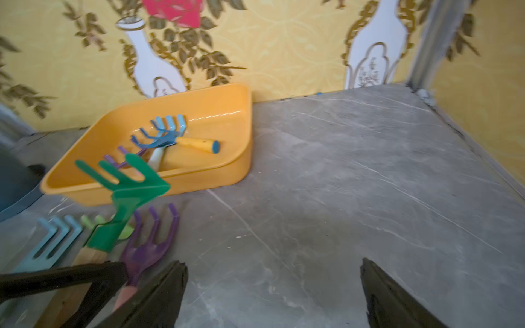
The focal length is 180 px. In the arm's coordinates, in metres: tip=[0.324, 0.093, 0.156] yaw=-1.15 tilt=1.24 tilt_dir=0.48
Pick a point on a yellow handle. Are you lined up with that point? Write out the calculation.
Yellow handle: at (208, 145)
Going straight down, the gripper lands at: (289, 316)
Offset right in the picture: about -0.139 m
Offset up in the picture: about 0.257 m
Picture right, in the arm's axes = (cos(yaw), sin(yaw)) = (cos(-1.15), sin(-1.15)) = (0.408, -0.913)
Picture up, in the arm's axes = (-sin(yaw), cos(yaw)) = (0.913, 0.408)
Move = offset right * picture right + offset up * picture up = -0.139 * (0.408, -0.913) + 0.257 * (0.913, 0.408) = (0.178, 0.232) m
New position = tip + move = (0.324, 0.093) + (0.178, 0.232) = (0.502, 0.325) m
Distance to move = sqrt(0.178^2 + 0.232^2) = 0.292 m
Lined up (within 0.02 m)? 0.292 >= 0.02, so no
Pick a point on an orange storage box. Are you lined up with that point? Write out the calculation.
Orange storage box: at (216, 110)
Going straight down, the gripper lands at: (289, 316)
Offset right in the picture: about -0.149 m
Offset up in the picture: about 0.384 m
Picture right, in the arm's axes = (cos(yaw), sin(yaw)) = (cos(-1.15), sin(-1.15)) = (0.408, -0.913)
Picture up, in the arm's axes = (-sin(yaw), cos(yaw)) = (0.913, 0.408)
Move = offset right * picture right + offset up * picture up = -0.149 * (0.408, -0.913) + 0.384 * (0.913, 0.408) = (0.290, 0.293) m
New position = tip + move = (0.324, 0.093) + (0.290, 0.293) = (0.614, 0.386) m
Distance to move = sqrt(0.290^2 + 0.293^2) = 0.412 m
Lined up (within 0.02 m)? 0.412 >= 0.02, so no
